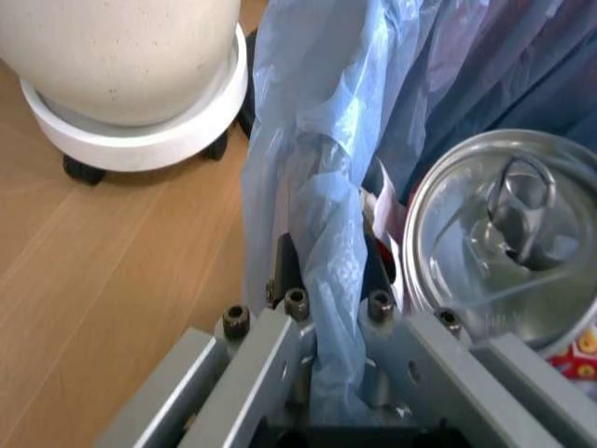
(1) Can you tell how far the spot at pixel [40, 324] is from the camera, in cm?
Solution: 44.8 cm.
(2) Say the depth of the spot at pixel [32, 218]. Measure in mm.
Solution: 516 mm.
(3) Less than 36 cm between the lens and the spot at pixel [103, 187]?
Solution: No.
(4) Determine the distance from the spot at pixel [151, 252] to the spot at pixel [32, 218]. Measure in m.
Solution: 0.212 m.
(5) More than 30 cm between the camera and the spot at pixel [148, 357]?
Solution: Yes.
